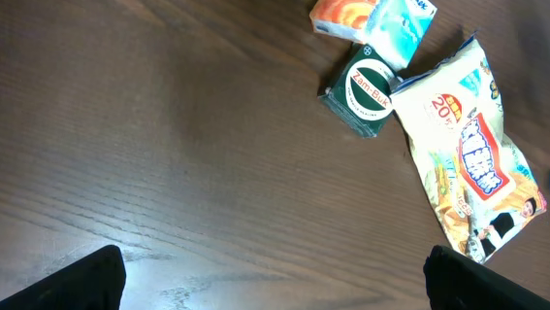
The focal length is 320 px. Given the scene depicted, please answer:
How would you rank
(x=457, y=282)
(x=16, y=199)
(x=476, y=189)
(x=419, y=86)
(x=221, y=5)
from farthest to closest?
(x=476, y=189)
(x=419, y=86)
(x=221, y=5)
(x=16, y=199)
(x=457, y=282)

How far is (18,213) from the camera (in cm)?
23.2

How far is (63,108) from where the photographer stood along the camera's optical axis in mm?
239

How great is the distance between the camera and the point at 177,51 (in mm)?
262

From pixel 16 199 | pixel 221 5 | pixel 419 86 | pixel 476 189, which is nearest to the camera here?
pixel 16 199

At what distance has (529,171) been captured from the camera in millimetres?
344

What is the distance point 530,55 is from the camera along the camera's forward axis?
37.5 centimetres

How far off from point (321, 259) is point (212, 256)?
4.06 inches

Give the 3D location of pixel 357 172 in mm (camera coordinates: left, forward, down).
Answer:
(-81, 311, 17)

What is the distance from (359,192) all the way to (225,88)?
162 mm

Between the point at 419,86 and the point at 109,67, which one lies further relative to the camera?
the point at 419,86

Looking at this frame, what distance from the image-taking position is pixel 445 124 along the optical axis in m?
0.30

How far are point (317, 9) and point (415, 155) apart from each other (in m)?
0.17

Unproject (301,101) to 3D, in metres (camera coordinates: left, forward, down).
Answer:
(-0.024, 0.293, -0.050)

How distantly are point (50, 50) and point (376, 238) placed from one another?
0.33 m

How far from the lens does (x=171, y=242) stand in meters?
0.26

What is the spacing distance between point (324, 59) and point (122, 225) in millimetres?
230

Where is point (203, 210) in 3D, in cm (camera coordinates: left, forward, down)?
(6.2, 27.0, 4.7)

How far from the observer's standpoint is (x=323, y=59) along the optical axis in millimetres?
299

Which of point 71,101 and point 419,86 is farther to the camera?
point 419,86

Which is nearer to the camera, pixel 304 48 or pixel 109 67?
pixel 109 67

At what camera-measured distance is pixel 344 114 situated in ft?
0.95

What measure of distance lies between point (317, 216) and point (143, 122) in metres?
0.18
